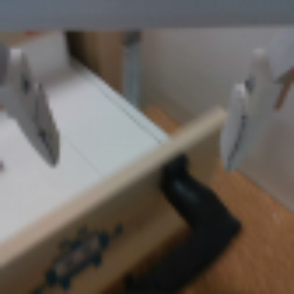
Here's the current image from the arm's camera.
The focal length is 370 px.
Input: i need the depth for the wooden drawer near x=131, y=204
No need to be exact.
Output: The depth is 29 cm.
